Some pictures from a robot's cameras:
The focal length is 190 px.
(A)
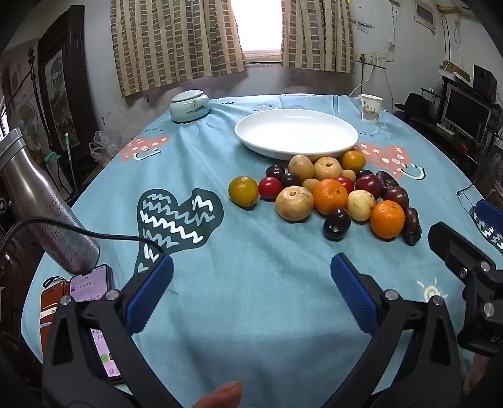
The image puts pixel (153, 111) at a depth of 116 cm.
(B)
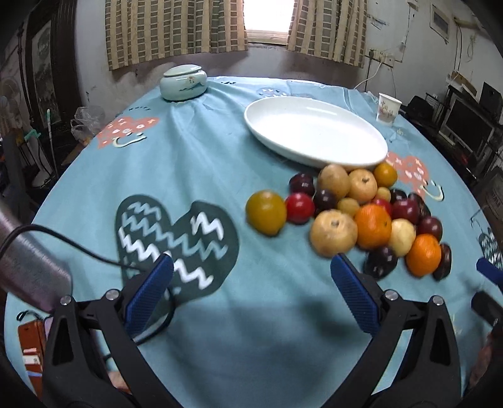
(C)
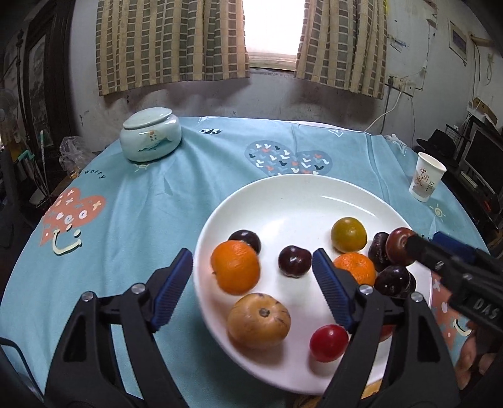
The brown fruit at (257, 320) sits 11 cm from the camera.
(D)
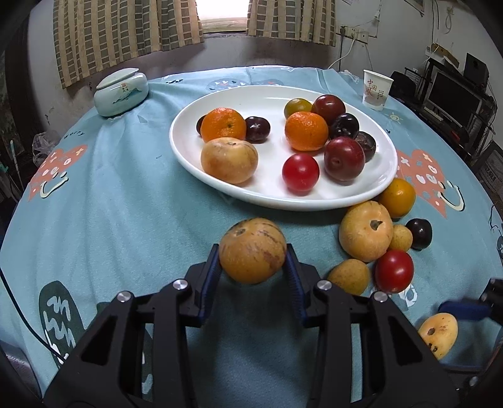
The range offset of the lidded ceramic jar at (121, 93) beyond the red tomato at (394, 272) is 19 cm.
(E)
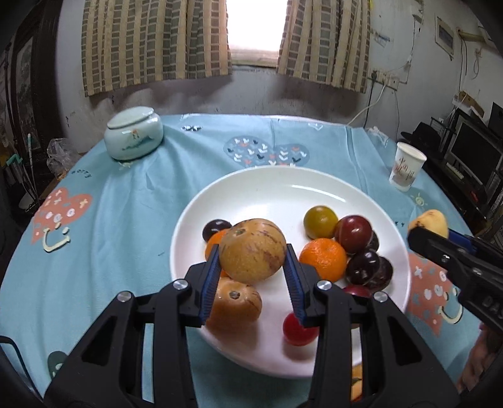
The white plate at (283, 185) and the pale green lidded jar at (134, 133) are 29 cm apart.
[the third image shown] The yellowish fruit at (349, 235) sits 18 cm from the camera.
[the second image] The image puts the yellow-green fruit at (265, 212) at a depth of 17 cm.
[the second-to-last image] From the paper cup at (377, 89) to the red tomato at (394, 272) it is 38 cm.
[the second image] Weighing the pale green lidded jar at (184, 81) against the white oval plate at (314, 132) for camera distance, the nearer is the white oval plate.
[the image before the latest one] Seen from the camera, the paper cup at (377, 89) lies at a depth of 30 cm.
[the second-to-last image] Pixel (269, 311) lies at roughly 10 cm from the camera.
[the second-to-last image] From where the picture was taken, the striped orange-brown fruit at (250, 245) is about 10 cm away.
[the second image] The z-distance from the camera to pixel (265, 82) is 54 cm.
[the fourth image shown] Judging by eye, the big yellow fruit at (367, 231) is 11 cm from the camera.
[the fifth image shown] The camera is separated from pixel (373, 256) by 14 cm.
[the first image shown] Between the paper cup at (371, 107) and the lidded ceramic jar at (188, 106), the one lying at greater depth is the lidded ceramic jar.
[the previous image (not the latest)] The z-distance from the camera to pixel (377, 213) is 12 cm.
